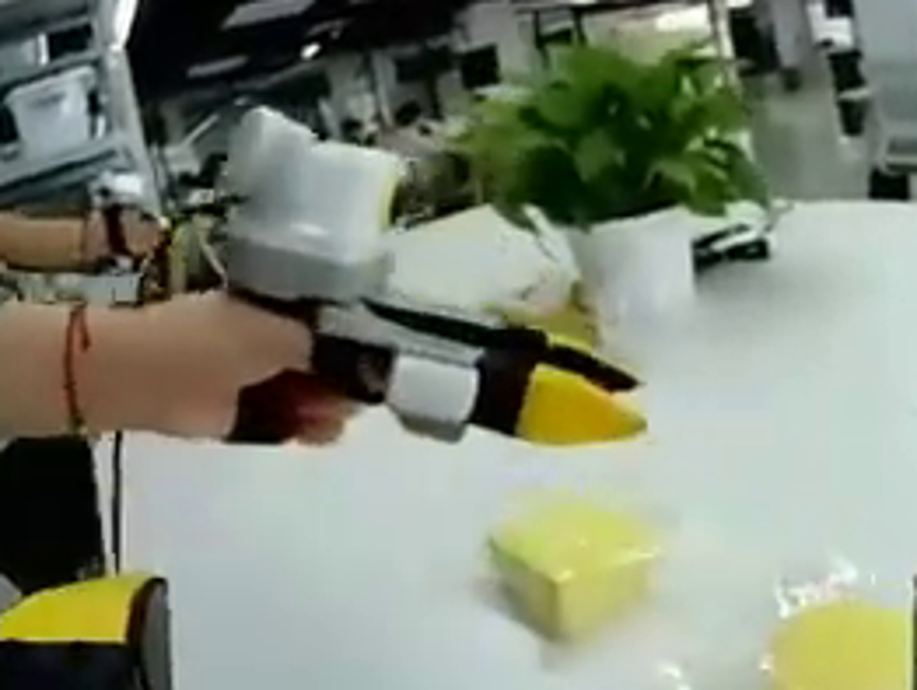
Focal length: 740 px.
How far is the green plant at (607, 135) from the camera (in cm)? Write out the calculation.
Real span ≈ 19.1 cm
Edge pixels: (598, 47), (617, 218)
Apparent span = √((617 − 598)² + (218 − 47)²) = 172 px
Depth = focal length × real span / apparent span = 740 × 19.1 / 172 = 82.2 cm
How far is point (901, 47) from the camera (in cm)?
472.1
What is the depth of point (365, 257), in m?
0.29
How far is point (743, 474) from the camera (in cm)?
50.2
